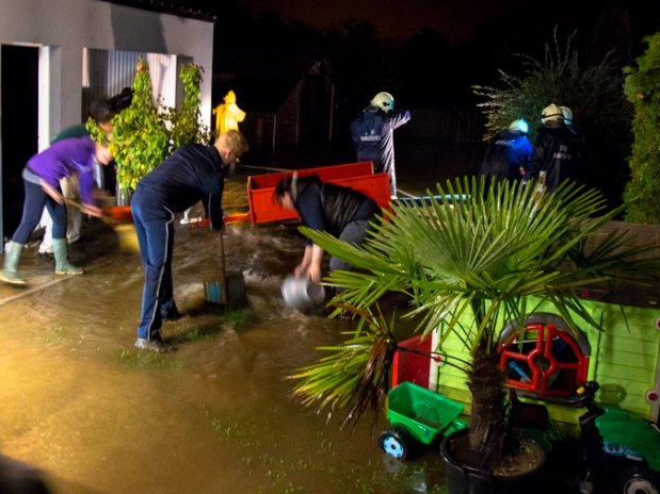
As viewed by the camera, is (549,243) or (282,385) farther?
(282,385)

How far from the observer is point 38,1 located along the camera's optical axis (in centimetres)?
975

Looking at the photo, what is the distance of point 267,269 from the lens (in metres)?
10.1

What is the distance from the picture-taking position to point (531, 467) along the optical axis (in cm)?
441

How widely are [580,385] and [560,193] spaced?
51.4 inches

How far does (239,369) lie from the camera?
22.6ft

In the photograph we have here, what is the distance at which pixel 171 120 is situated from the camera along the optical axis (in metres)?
10.5

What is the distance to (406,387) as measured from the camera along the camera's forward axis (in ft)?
18.8

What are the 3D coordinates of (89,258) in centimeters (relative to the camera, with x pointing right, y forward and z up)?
(-287, 1018, -13)

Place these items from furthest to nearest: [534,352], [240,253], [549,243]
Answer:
[240,253] > [534,352] > [549,243]

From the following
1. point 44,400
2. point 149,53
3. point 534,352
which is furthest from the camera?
point 149,53

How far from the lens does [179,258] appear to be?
10426mm

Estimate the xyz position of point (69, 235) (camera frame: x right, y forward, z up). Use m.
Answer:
(-3.28, 10.78, 0.14)

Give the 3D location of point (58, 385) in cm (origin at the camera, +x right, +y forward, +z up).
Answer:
(-204, 642, -105)

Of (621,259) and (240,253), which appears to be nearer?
(621,259)

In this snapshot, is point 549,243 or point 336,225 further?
point 336,225

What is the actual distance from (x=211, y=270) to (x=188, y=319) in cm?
193

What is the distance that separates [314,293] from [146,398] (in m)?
2.13

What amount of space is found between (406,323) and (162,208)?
276 centimetres

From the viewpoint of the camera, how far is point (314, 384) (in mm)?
4338

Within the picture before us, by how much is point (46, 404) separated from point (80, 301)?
8.31ft

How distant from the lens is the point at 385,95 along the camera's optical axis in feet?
40.4

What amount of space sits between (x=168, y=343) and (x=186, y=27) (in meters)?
7.34
